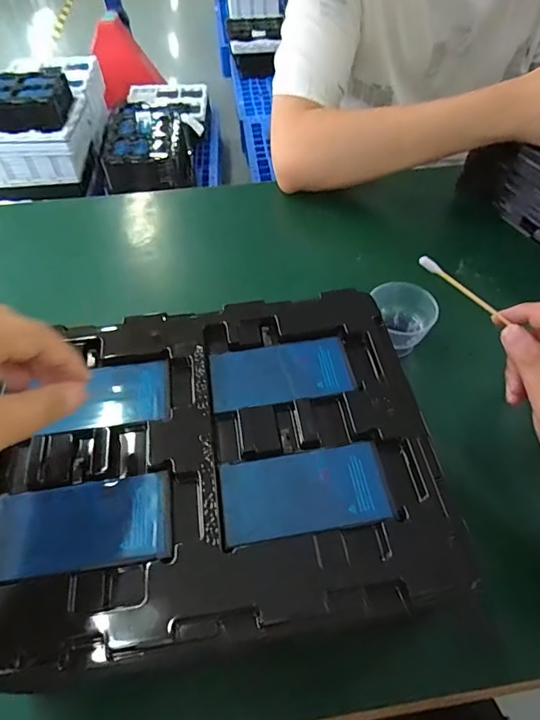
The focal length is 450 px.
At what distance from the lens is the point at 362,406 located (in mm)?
300

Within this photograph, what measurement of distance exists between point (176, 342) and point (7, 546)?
15.8 centimetres

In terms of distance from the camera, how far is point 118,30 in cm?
186.8

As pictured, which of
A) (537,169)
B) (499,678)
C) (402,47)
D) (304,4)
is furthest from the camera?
(402,47)

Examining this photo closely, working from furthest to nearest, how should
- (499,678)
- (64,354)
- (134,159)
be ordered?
1. (134,159)
2. (499,678)
3. (64,354)

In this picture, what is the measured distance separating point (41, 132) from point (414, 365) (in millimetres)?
1463

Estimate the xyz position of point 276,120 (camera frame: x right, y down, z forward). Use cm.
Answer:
(0.9, -30.2, 58.2)

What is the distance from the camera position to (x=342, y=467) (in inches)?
10.63

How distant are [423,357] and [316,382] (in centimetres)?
21.8

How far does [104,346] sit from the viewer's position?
32.7 centimetres

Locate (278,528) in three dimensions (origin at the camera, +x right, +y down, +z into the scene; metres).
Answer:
(0.005, 0.094, 0.250)

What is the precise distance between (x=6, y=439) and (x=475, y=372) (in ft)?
1.268

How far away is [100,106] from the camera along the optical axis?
175.7cm

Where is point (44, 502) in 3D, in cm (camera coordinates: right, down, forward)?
(-12.9, 8.2, 26.2)

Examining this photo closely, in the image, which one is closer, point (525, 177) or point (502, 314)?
point (502, 314)

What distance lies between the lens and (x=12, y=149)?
1448 millimetres

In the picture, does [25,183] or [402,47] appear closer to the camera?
[402,47]

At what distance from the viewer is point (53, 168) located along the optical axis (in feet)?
4.856

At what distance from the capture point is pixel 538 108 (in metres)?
0.464

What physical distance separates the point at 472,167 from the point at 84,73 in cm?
169.3

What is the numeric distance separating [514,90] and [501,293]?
20.3 centimetres

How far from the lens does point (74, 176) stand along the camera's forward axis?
1497 mm

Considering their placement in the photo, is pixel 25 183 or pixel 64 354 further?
pixel 25 183
